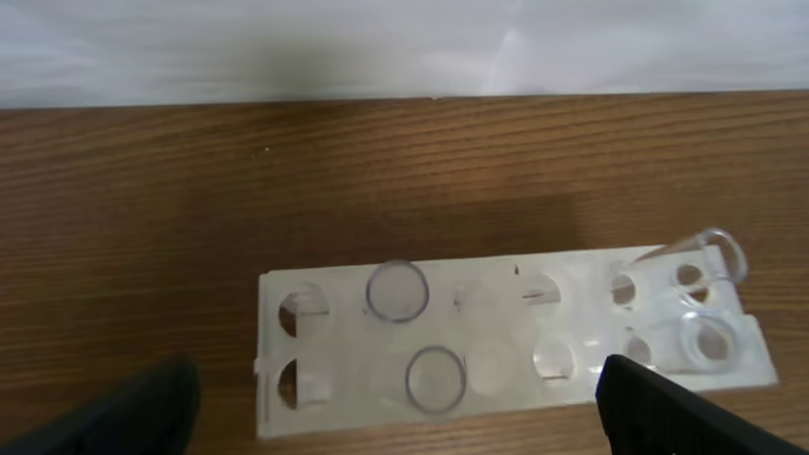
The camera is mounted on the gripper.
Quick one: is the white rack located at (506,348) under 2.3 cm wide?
No.

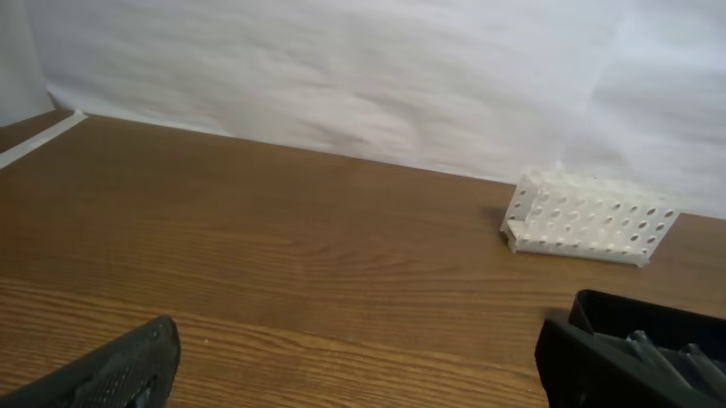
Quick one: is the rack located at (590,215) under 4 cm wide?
No.

